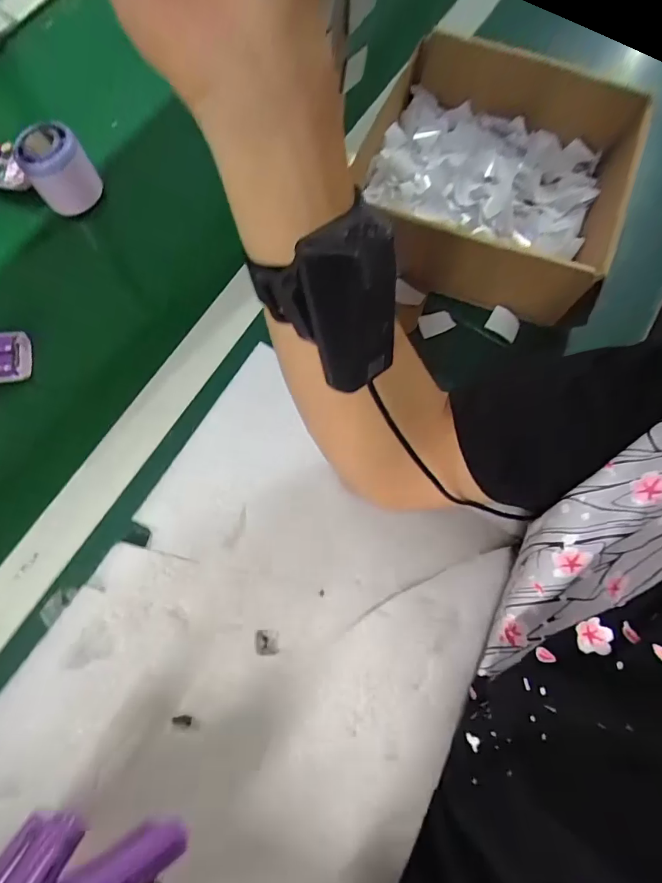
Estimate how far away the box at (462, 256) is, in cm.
41.1
